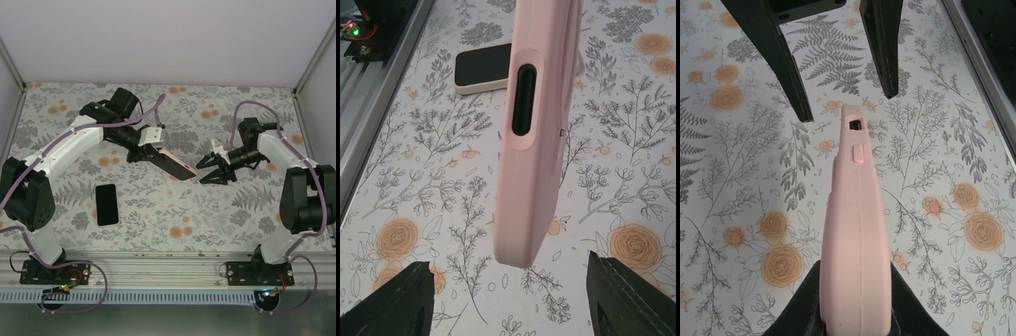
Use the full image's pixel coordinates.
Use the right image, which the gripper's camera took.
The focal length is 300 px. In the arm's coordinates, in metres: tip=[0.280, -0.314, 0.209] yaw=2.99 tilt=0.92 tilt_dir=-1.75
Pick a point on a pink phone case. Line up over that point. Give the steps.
Pink phone case: pixel (855, 224)
Going straight down, the gripper lands at: (853, 276)
Offset right in the image ~ 0.000 m
Offset up in the image ~ 0.007 m
Image right, in the arm's axes = (cos(yaw), sin(yaw)) = (cos(2.99), sin(2.99)) = (-0.989, 0.151)
Image up, in the arm's axes = (-sin(yaw), cos(yaw)) = (-0.151, -0.989)
Move = offset right * image right + offset up * image up = 0.000 * (-0.989, 0.151) + 0.007 * (-0.151, -0.989) = (-0.001, -0.007) m
Target = tip + move = (0.280, -0.314) + (-0.001, -0.007) = (0.279, -0.321) m
Length of the move = sqrt((-0.001)**2 + (-0.007)**2) = 0.007 m
Lined up already (within 0.02 m)? 0.007 < 0.02, so yes
